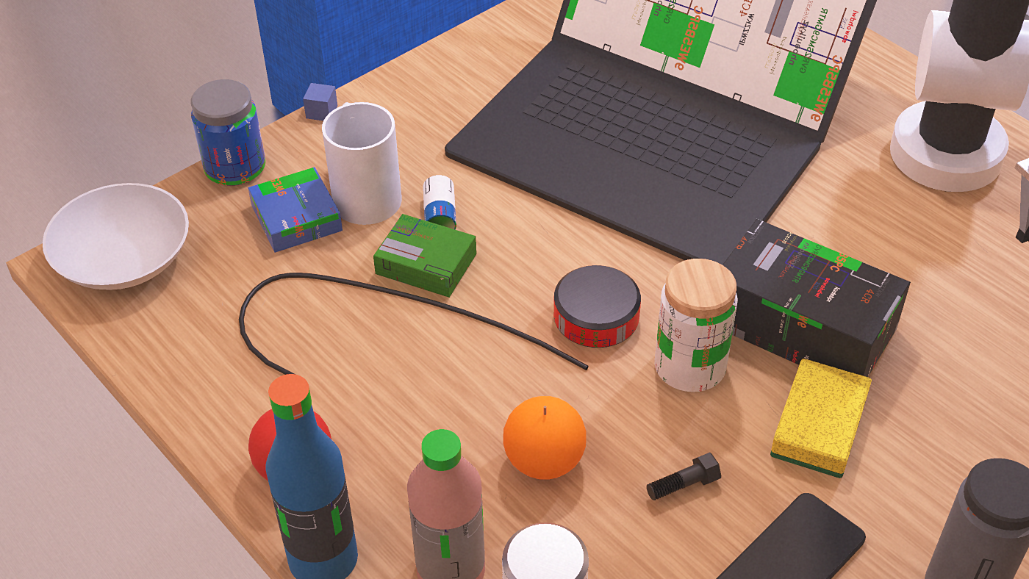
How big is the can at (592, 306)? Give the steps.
Real span ≈ 8.4 cm
Endpoints: (553, 306), (640, 306)
Apparent span = 640 - 553 = 87 px
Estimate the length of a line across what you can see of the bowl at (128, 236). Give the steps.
Real span ≈ 14.3 cm
Endpoints: (43, 236), (186, 236)
Apparent span = 186 - 43 = 143 px
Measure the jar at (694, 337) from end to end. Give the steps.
Real span ≈ 13.0 cm
Endpoints: (688, 391), (703, 258)
Apparent span = √((703 - 688)² + (391 - 258)²) = 134 px
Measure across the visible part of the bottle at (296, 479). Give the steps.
Real span ≈ 5.8 cm
Endpoints: (269, 484), (343, 471)
Apparent span = √((343 - 269)² + (484 - 471)²) = 75 px
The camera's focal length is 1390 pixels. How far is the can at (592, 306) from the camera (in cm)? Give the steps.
Depth = focal length · real span / apparent span = 1390 · 8.4 / 87 = 134.2 cm
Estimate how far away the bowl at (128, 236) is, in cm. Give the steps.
Depth = focal length · real span / apparent span = 1390 · 14.3 / 143 = 139.0 cm
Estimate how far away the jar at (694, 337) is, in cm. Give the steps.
Depth = focal length · real span / apparent span = 1390 · 13.0 / 134 = 134.9 cm
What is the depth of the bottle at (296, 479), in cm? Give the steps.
Depth = focal length · real span / apparent span = 1390 · 5.8 / 75 = 107.5 cm
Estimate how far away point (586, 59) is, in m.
1.641
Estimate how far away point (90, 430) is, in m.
2.195
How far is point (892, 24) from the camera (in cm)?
288.9
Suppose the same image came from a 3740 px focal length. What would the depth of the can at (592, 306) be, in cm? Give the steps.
Depth = focal length · real span / apparent span = 3740 · 8.4 / 87 = 361.1 cm
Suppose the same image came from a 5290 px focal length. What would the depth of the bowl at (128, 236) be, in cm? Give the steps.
Depth = focal length · real span / apparent span = 5290 · 14.3 / 143 = 529.0 cm
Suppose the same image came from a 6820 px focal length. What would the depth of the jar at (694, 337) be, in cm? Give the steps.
Depth = focal length · real span / apparent span = 6820 · 13.0 / 134 = 661.6 cm
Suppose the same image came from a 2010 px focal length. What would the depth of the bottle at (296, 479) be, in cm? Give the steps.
Depth = focal length · real span / apparent span = 2010 · 5.8 / 75 = 155.4 cm
